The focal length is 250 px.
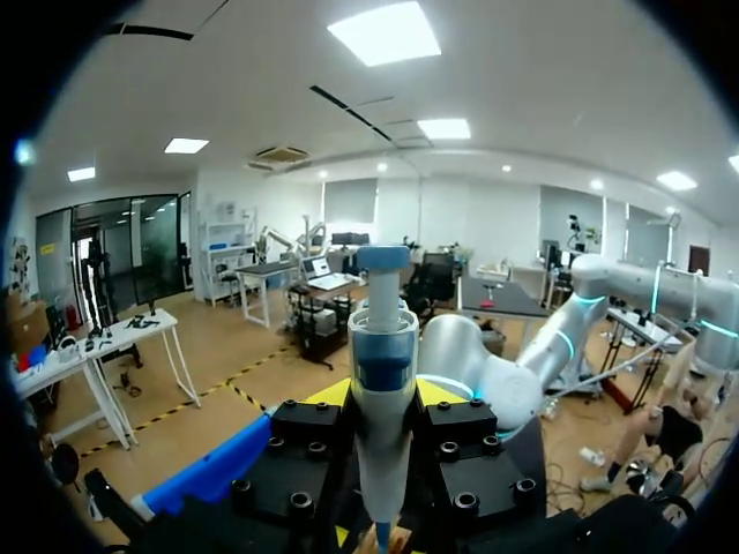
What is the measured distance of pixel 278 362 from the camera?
2219mm

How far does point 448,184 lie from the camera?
4.79 meters

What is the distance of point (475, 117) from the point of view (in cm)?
206.6

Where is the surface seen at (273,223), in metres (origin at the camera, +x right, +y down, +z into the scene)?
(-2.449, -1.485, 5.041)

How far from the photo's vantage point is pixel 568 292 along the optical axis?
3638mm

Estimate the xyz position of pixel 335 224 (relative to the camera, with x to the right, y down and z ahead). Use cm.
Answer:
(-117.0, -164.7, 606.0)

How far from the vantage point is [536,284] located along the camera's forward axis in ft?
14.37

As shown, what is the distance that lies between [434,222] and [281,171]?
3.47 m

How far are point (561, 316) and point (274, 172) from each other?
547.3 centimetres

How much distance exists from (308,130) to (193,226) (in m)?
2.96

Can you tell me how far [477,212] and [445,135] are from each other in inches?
93.79

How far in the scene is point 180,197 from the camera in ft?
12.38

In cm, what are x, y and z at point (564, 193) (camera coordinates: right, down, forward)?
(389.2, -203.6, 385.3)

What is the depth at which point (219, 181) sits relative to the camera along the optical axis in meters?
3.69

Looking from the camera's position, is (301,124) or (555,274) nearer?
(301,124)

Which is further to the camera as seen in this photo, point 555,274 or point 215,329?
point 555,274

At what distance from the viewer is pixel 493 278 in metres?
3.10

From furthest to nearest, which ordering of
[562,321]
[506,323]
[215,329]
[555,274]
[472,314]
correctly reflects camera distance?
[555,274] > [506,323] > [215,329] > [472,314] > [562,321]

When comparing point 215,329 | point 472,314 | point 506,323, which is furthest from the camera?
point 506,323

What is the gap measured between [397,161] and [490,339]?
3412 mm

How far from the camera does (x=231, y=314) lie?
3358mm

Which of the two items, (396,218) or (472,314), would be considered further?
(396,218)

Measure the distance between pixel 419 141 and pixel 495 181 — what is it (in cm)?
224.0
